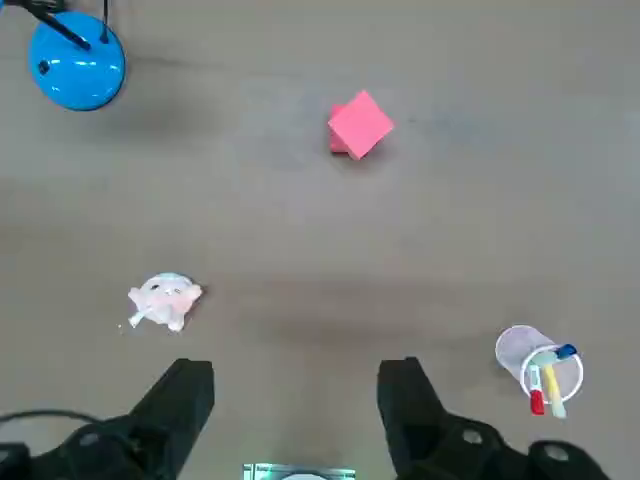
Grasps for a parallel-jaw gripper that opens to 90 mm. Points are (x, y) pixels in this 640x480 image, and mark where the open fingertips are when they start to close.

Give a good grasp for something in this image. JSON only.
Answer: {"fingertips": [[520, 395], [583, 383]]}

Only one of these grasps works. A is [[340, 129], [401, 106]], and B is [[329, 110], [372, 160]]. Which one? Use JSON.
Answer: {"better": "B", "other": "finger_hits_object"}

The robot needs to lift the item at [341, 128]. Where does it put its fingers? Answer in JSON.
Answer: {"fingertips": [[335, 149], [382, 107]]}

